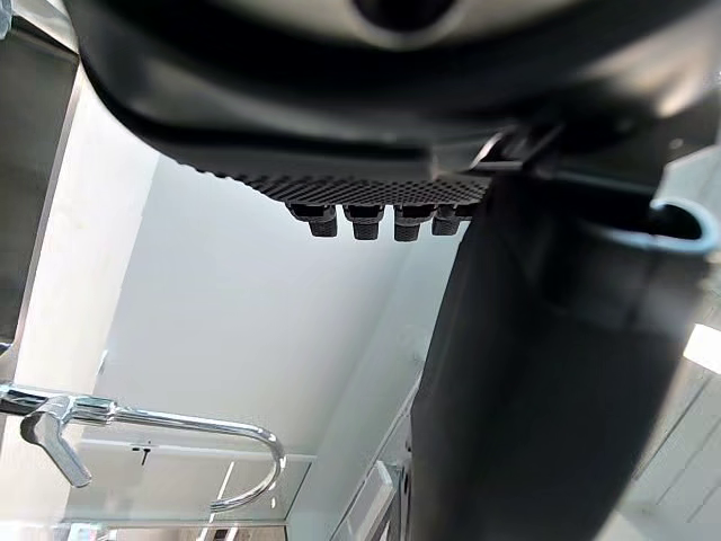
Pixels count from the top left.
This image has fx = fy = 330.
Going straight from the surface at <420, 426> to the surface at <292, 27> covers 2.7 inches.
The distance from the camera to the surface at <436, 357> is 2.6 inches.
The distance between the lens and the surface at <489, 339> is 2.1 inches.
In the real scene, the surface at <293, 183> and the surface at <455, 303> are separated by 1.7 inches, point to point.
